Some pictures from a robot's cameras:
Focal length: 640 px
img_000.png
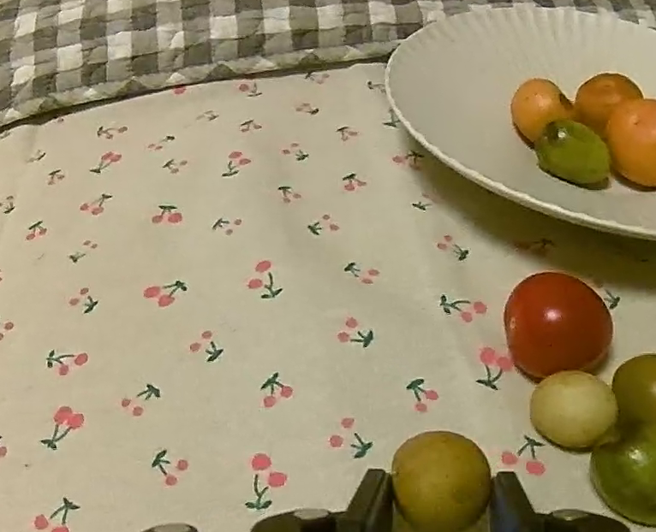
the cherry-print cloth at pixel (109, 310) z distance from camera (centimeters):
24.2
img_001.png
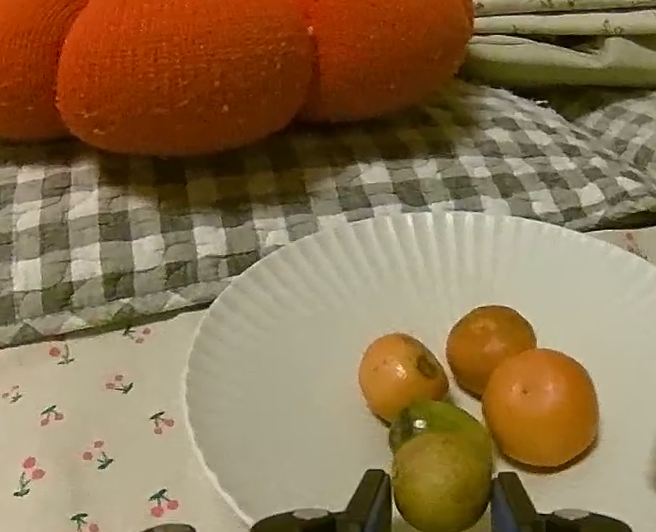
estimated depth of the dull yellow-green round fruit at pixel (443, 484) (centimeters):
13.5
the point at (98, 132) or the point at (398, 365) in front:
point at (398, 365)
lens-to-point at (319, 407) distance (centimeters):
23.0
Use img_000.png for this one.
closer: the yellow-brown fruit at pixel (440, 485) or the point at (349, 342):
yellow-brown fruit at pixel (440, 485)
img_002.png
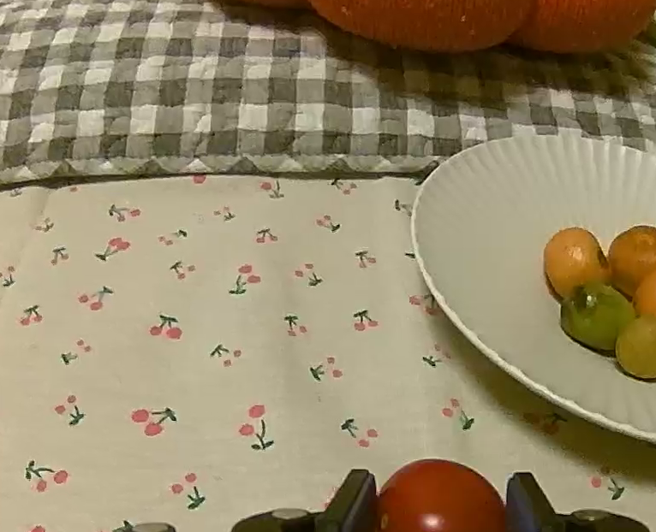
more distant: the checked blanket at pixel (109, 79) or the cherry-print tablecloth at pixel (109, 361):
checked blanket
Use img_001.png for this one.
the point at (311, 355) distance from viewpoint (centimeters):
25.0
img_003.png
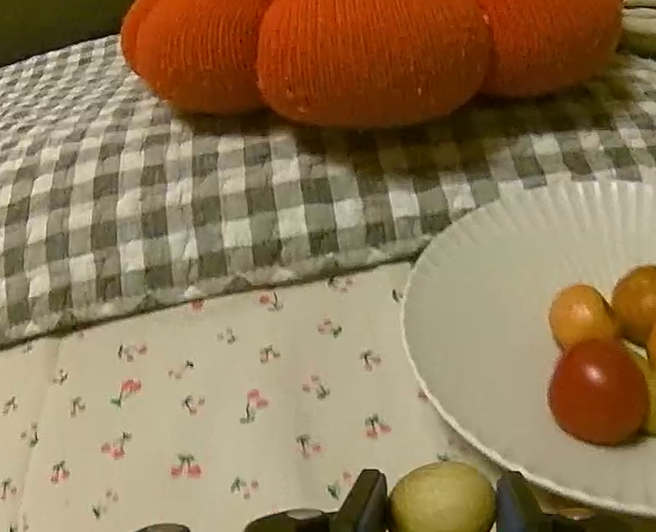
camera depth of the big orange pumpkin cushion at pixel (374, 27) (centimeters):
31.7
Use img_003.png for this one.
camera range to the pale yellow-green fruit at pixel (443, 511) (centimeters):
13.2
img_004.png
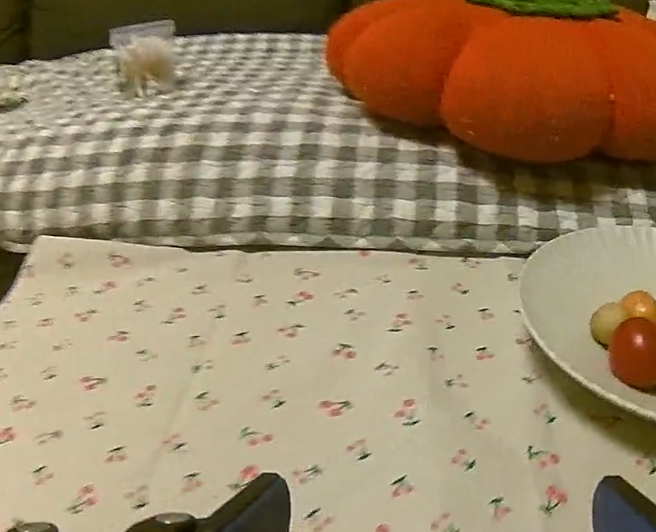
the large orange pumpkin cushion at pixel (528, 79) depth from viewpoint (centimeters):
43.4
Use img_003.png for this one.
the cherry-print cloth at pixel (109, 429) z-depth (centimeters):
28.8
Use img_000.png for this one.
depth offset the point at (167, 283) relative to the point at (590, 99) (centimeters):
-4.7
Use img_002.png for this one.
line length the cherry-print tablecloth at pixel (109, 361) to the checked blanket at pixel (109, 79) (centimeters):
17.6
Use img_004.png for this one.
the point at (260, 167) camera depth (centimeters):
49.7
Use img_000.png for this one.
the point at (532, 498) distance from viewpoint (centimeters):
17.5
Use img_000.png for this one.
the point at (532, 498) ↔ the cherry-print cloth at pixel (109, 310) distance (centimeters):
17.0
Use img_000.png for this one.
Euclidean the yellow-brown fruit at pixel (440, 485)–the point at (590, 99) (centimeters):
23.5
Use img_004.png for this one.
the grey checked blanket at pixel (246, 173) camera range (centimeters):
49.5
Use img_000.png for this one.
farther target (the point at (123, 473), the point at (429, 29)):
point at (429, 29)
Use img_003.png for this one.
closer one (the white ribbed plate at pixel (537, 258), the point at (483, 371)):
point at (483, 371)
